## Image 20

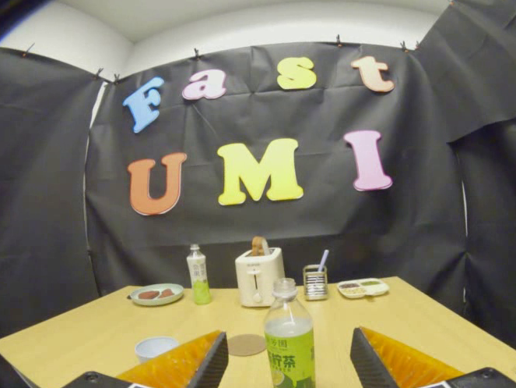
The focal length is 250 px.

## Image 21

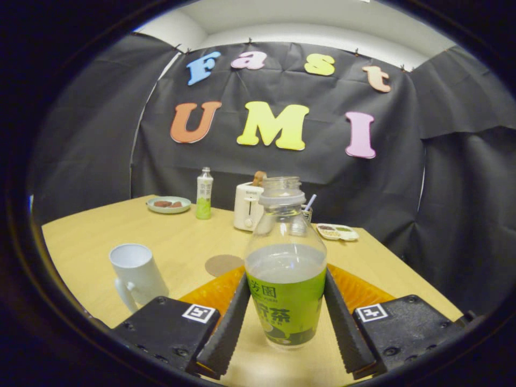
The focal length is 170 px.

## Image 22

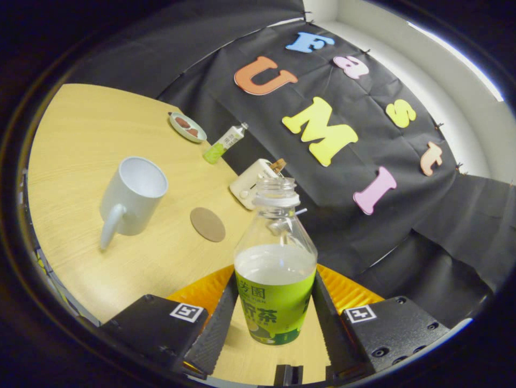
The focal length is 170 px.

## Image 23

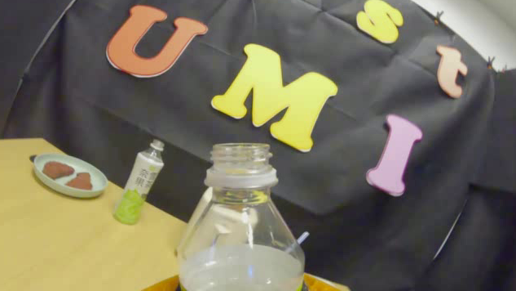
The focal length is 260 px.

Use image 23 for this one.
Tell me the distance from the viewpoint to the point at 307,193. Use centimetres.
Estimated at 80.4cm.
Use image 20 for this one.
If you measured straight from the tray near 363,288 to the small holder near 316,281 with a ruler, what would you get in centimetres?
My estimate is 15.0cm.
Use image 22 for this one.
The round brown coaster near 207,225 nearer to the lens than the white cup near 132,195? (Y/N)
N
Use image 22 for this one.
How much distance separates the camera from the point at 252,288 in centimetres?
10.1cm from the camera.
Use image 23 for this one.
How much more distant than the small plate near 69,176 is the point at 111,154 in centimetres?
The point at 111,154 is farther by 18.9cm.
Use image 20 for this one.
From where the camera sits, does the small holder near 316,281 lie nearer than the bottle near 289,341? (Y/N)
N
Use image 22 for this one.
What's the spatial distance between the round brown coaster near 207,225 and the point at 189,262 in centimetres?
Around 13.7cm.
